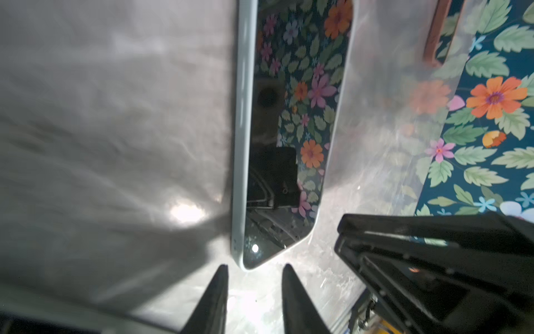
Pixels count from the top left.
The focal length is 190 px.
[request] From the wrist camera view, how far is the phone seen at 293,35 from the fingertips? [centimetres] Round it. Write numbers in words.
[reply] Twelve centimetres.
